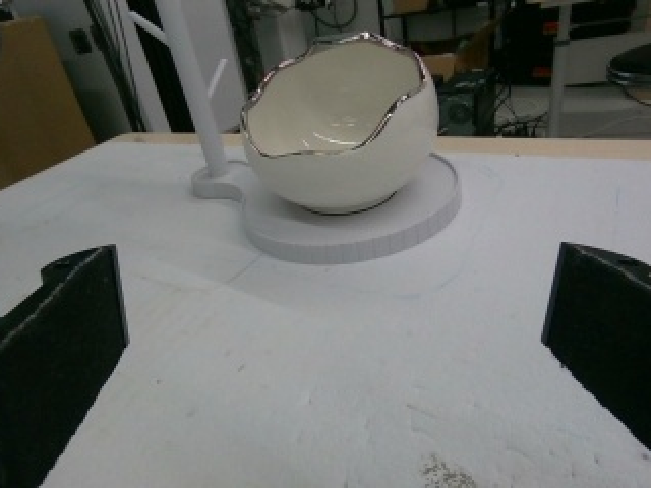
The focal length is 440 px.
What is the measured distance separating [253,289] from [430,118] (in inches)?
5.99

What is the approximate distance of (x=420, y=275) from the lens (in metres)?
0.26

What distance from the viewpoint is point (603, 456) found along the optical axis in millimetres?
160

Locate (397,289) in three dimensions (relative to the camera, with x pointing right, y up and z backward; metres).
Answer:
(0.040, -0.026, -0.254)

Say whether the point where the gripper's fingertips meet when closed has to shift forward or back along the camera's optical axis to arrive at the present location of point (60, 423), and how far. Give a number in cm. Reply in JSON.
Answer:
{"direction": "back", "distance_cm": 4.9}

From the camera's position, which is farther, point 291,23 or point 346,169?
point 291,23

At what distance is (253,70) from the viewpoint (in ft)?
8.32

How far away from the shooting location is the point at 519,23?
2642 millimetres

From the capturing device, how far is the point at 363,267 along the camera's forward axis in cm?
27.7

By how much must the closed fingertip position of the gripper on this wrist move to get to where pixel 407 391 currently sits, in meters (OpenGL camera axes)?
(0.036, -0.057, -0.082)

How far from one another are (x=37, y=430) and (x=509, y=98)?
9.512ft

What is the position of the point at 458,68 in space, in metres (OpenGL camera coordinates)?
(0.707, 0.943, -2.431)

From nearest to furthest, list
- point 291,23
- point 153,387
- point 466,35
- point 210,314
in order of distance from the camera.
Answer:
point 153,387 < point 210,314 < point 291,23 < point 466,35

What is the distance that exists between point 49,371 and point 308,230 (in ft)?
0.79

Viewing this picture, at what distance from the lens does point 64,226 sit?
0.41 metres

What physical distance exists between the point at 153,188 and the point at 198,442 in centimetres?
33.7

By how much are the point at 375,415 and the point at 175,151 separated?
47.6 centimetres

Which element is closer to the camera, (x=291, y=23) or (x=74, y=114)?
(x=74, y=114)

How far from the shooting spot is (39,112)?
160.8 cm

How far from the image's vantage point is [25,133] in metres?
1.59

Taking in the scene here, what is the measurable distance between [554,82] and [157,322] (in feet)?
5.72

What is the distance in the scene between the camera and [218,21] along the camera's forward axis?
2005mm

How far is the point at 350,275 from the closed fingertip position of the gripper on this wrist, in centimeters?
16.1

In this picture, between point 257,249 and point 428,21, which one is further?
point 428,21

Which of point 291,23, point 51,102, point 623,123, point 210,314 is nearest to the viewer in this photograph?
point 210,314

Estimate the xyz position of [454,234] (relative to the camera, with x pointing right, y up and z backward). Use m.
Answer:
(0.082, 0.006, -0.291)

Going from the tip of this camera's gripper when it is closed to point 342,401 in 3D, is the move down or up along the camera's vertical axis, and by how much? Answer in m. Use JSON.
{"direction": "down", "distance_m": 0.062}
